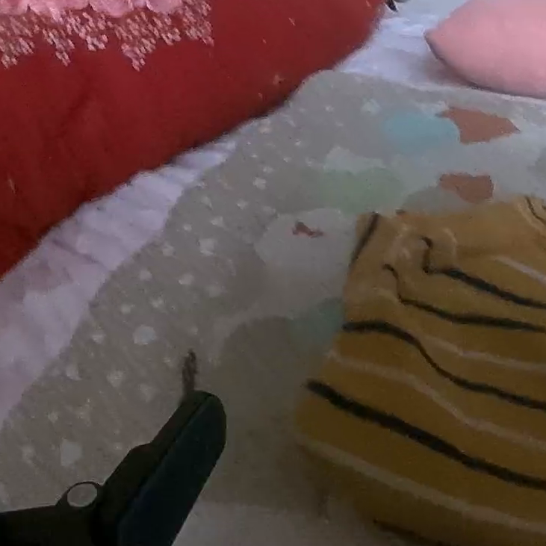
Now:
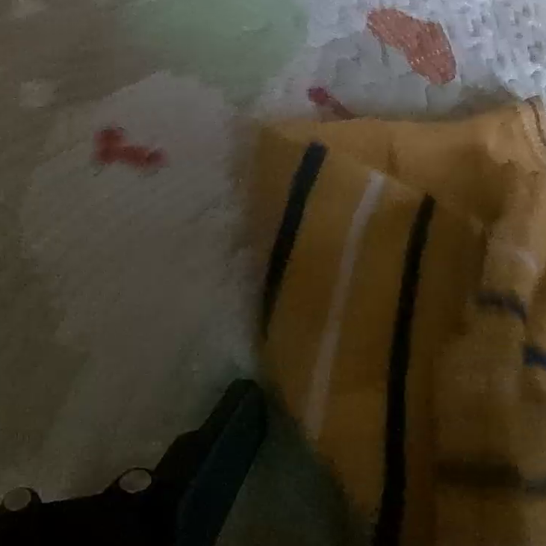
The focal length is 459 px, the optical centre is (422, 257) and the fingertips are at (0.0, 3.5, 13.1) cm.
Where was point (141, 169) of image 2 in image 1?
[313, 236]
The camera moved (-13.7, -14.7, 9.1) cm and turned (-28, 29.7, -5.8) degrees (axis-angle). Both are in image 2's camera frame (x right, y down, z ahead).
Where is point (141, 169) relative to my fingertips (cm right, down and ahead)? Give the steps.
Same point in image 1: (313, 236)
Lens distortion: significant, but it mostly cancels in the depth
With the camera's turn undone = (313, 236) rotated by (28, -29.7, 5.8) degrees = (-58, -118)
Shift in y = -118 − 169 = -287 px
Pixels from centre = -118 − 257 = -375 px
Depth = (focal length × move down − pixels from centre × move ahead) / shift = (459 × (-14.7) − (-375) × 9.1) / (-287) = (-6747.3 − (-3412.5)) / (-287) = -3334.8 / (-287) = 11.6 cm
Right of the camera ≈ -8.3 cm
Down from the camera ≈ -2.6 cm
From the fingertips = (right, down, depth) − fingertips = (-8.3, -2.6, 11.6) − (0.0, 3.5, 13.1) = (-8.3, -6.1, -1.5) cm
Between the fingers? no
